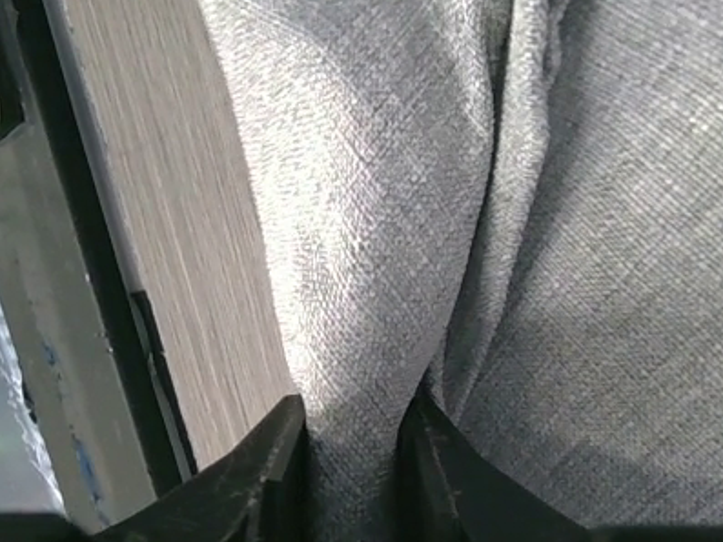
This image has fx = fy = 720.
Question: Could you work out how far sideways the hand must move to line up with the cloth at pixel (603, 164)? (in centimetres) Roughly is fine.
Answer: Should be 4 centimetres right.

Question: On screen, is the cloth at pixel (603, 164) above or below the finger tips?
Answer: In the picture, the cloth at pixel (603, 164) is above the finger tips.

